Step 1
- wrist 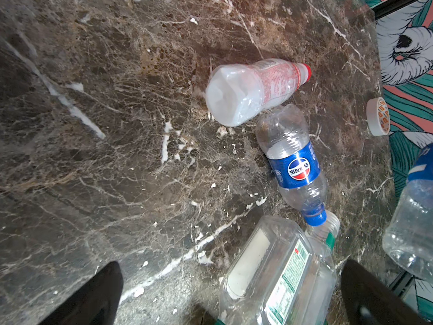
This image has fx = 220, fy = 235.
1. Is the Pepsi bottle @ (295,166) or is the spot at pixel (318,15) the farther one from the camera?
the spot at pixel (318,15)
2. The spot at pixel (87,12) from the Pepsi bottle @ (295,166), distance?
roughly 247 mm
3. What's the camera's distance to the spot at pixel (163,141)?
roughly 220 mm
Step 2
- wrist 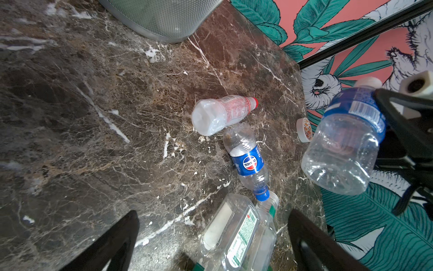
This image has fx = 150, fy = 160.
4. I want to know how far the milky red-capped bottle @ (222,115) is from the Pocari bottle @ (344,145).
roughly 157 mm
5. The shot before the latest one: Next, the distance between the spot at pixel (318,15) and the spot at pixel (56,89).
roughly 467 mm
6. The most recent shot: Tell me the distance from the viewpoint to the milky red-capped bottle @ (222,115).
roughly 245 mm
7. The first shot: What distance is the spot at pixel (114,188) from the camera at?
roughly 194 mm
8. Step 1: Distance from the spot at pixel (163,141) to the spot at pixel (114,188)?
roughly 57 mm
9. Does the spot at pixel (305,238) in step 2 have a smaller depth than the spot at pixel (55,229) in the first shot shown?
yes
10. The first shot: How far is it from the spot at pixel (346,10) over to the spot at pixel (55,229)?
roughly 669 mm
